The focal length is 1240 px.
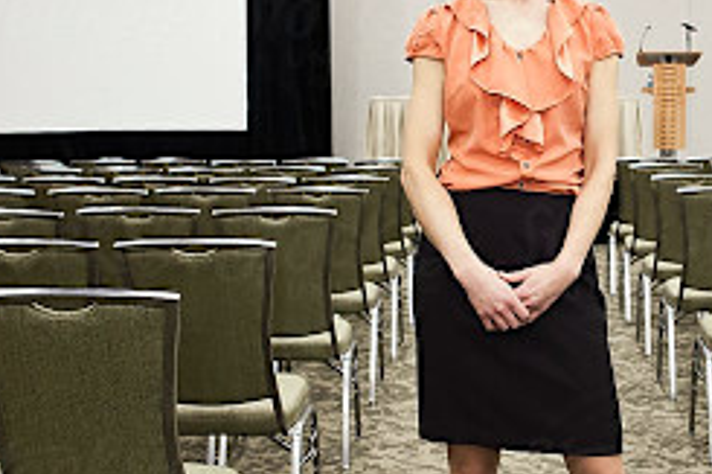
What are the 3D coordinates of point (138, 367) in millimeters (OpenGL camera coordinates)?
(-389, -238, -2319)

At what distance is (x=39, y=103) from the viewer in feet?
37.8

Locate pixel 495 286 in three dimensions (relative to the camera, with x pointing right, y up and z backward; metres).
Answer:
(0.24, -0.08, -2.10)

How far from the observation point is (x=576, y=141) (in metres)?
2.21

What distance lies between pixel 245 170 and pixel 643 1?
6.72m

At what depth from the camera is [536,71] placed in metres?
2.17

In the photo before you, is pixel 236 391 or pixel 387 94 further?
pixel 387 94

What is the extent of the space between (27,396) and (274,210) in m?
1.58

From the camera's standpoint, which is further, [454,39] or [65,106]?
[65,106]

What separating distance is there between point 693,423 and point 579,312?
2574 millimetres

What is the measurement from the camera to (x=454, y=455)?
230 centimetres

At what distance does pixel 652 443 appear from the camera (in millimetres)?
4457

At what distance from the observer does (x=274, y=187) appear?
553cm

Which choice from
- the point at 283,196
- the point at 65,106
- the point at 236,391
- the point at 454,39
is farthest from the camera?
the point at 65,106

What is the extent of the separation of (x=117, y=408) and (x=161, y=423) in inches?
3.2

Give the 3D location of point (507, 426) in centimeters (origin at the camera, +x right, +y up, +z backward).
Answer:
(27, -34, -219)

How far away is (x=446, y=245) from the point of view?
7.02 feet

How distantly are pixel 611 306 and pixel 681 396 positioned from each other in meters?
2.32

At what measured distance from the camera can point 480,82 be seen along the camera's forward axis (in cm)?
217

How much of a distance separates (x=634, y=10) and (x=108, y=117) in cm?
531

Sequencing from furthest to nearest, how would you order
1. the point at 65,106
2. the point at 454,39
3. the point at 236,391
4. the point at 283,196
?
the point at 65,106
the point at 283,196
the point at 236,391
the point at 454,39

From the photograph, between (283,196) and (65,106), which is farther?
(65,106)

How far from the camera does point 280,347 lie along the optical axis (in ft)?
13.2
